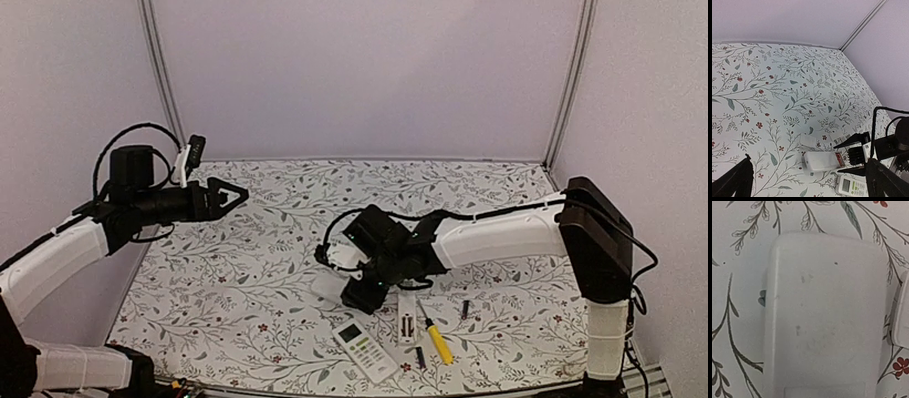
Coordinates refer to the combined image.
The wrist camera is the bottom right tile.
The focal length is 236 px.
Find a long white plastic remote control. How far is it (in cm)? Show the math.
Position in the image: (820, 336)
Edge pixels: (764, 343), (880, 349)
Apparent span = sqrt((880 - 764)**2 + (349 - 343)**2) = 116 px
True span ~ 5.1 cm
Distance from the camera = focal length * true span / apparent span = 236 * 5.1 / 116 = 10.4 cm
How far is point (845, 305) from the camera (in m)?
0.100
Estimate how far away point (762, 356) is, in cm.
12.7
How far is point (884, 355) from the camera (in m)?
0.135
